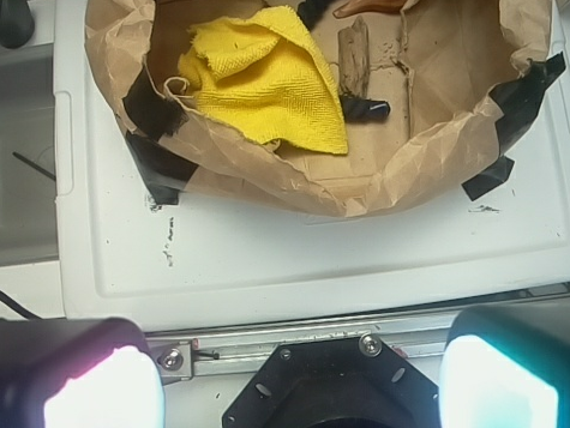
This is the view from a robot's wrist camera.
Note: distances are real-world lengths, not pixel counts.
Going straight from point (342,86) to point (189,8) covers 14 cm.
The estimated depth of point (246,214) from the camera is 29 cm.
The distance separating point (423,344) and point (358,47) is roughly 23 cm.
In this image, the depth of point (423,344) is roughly 29 cm.
